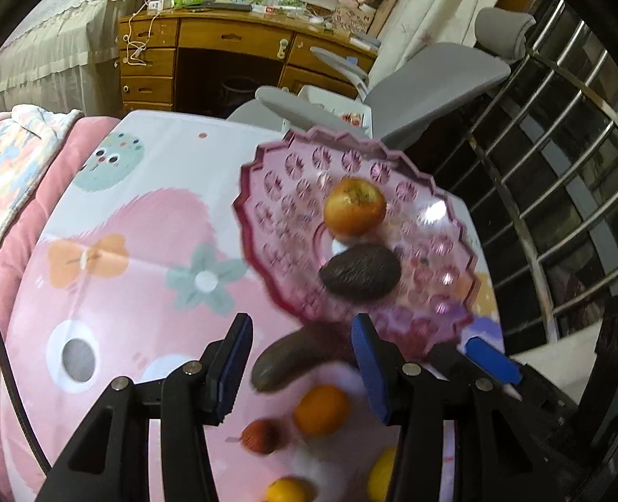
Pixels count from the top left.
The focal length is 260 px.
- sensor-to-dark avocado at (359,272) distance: 21.8 centimetres
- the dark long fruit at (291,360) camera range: 18.5 centimetres
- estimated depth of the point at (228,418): 16.6 centimetres
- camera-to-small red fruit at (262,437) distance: 14.5 centimetres
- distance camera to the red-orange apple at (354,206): 25.3 centimetres
